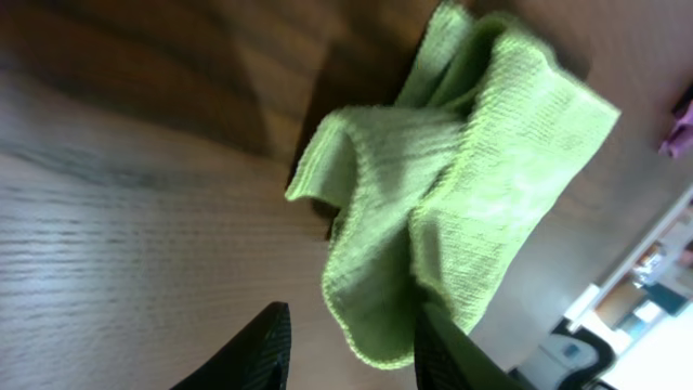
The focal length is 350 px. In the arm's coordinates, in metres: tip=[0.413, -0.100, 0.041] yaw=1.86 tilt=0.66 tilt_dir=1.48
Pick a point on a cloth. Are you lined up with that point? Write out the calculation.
Cloth: at (444, 169)
Where the gripper would land if lowered straight down: (264, 216)
Offset right in the picture ≈ 0.054 m
Offset up in the picture ≈ 0.018 m
Picture right, in the arm's axes = (cos(yaw), sin(yaw)) = (cos(1.86), sin(1.86)) = (-0.285, 0.958)
Picture up, in the arm's axes = (-sin(yaw), cos(yaw)) = (-0.958, -0.285)
Move = offset right × picture right + offset up × picture up = 0.054 × (-0.285, 0.958) + 0.018 × (-0.958, -0.285) = (-0.033, 0.047) m
Target = tip + move = (0.413, -0.100) + (-0.033, 0.047) = (0.380, -0.053) m
Distance to move = √((-0.033)² + 0.047²) = 0.057 m
Lined up (within 0.02 m)? 0.057 ≥ 0.02, so no
